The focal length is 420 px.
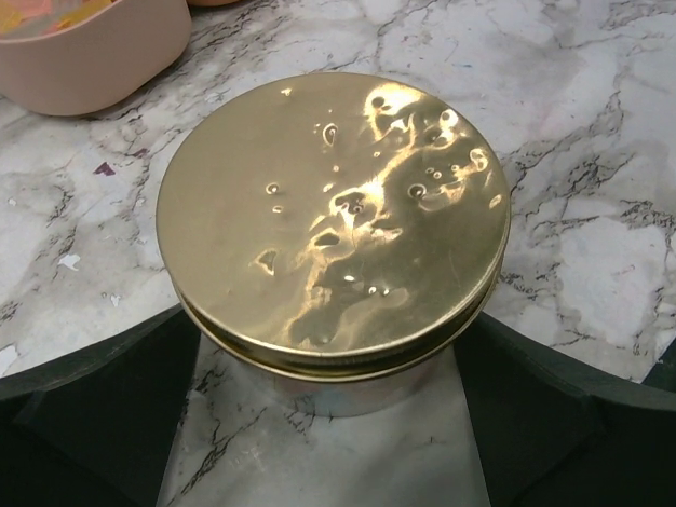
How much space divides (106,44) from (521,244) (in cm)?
19.2

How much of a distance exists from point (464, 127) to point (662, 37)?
0.684 feet

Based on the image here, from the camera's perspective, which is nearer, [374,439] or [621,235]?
[374,439]

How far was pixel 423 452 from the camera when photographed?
0.132 meters

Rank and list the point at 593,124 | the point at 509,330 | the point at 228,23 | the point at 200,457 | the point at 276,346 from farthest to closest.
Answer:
the point at 228,23, the point at 593,124, the point at 200,457, the point at 509,330, the point at 276,346

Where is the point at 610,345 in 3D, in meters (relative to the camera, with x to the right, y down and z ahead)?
(0.097, 0.033, 0.148)

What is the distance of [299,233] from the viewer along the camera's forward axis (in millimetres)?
94

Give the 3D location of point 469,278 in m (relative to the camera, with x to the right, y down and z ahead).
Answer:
(0.027, 0.005, 0.088)

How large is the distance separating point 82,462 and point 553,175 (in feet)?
0.633

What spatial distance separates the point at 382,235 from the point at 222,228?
0.036 meters

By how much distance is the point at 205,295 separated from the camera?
89mm

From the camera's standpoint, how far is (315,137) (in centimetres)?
10.7

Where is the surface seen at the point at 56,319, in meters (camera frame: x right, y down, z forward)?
(-0.104, 0.025, 0.156)

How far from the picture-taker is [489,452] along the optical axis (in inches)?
4.33

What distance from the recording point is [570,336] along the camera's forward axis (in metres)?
0.150

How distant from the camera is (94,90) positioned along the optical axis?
0.190 meters

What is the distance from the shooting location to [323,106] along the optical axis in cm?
11.2

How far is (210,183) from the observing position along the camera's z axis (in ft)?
0.330

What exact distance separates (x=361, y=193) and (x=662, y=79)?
21.2cm

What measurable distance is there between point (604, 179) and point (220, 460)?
0.622 ft

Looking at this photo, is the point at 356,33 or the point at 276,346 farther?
the point at 356,33

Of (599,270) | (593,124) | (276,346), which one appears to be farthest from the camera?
(593,124)

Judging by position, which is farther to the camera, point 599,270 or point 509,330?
point 599,270
